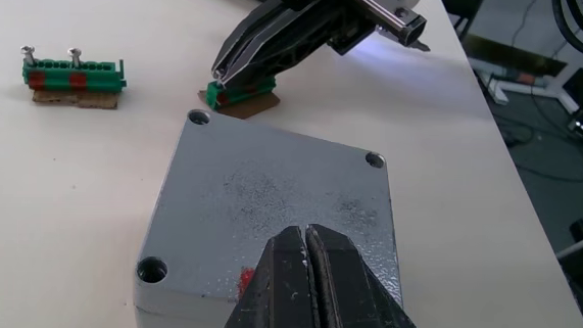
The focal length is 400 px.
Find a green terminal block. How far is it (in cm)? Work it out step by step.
Position in the image: (221, 97)
Opposite edges: (206, 96), (271, 91)
Span in the image = √((271 - 206)² + (96 - 91)²) = 65 px
True span ≈ 4.0 cm
Distance = focal length · true span / span in the image = 400 · 4.0 / 65 = 24.6 cm
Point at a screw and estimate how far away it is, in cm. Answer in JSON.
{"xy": [74, 51], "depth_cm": 20.0}
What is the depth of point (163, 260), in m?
0.12
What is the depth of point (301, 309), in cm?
6.5
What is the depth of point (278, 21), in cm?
21.0
